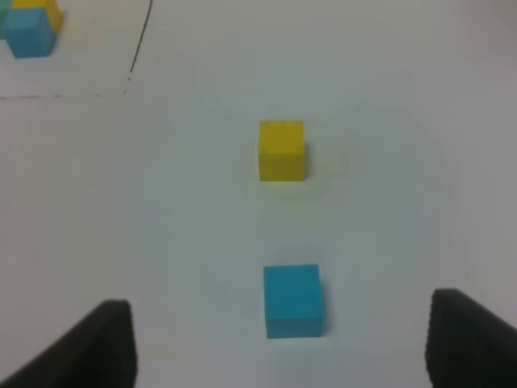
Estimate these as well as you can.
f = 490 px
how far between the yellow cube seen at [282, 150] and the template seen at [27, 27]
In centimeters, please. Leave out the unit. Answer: 34.1
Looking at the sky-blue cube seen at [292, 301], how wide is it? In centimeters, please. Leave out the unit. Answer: 4.0
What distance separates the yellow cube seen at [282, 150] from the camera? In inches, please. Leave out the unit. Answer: 16.8
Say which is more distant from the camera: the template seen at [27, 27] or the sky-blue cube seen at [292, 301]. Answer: template
